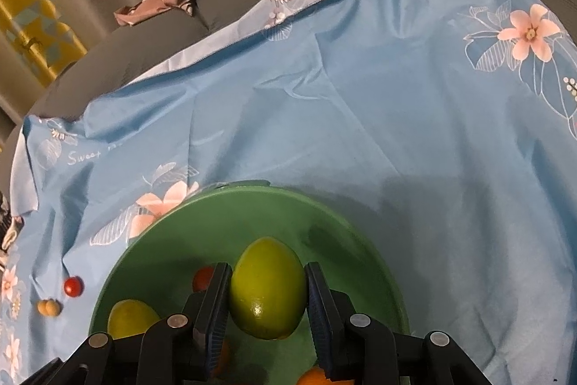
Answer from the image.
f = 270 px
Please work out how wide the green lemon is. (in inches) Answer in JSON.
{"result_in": 1.2}
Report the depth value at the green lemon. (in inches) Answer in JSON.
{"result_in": 3.7}
